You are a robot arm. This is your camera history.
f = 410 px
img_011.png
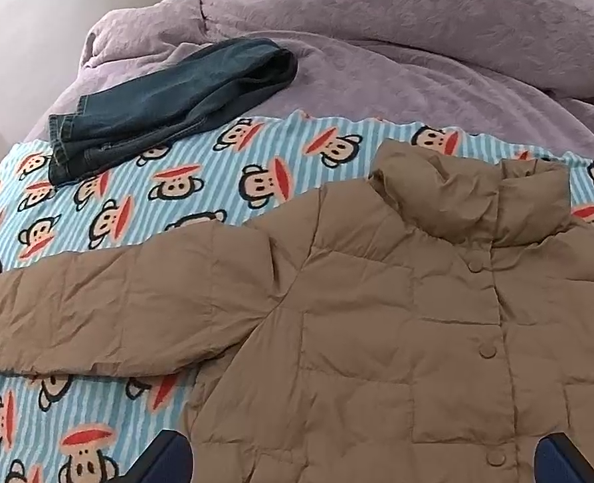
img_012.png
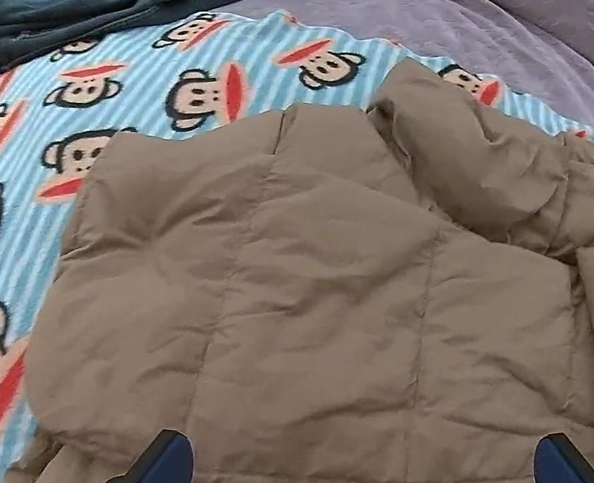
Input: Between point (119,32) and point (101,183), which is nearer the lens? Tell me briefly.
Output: Point (101,183) is closest.
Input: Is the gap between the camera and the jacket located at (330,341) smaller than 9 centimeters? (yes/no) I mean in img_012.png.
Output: No.
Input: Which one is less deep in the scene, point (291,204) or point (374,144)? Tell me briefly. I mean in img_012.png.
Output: Point (291,204) is nearer.
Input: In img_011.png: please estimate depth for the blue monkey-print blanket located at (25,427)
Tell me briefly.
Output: About 35.6 centimeters from the camera.
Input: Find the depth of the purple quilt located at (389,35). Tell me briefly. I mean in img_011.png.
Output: Depth: 73.9 centimeters.
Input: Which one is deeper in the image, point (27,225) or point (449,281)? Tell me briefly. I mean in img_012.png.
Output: Farther: point (27,225)
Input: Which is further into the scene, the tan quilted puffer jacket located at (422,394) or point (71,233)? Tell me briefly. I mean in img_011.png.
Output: That's point (71,233).
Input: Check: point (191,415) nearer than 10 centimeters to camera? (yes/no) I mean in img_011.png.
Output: No.
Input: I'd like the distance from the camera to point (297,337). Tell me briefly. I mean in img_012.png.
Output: It's about 17.8 centimeters away.
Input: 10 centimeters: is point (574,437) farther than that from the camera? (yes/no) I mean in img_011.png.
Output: Yes.
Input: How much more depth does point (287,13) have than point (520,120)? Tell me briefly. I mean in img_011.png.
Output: 20.9 centimeters, approximately.
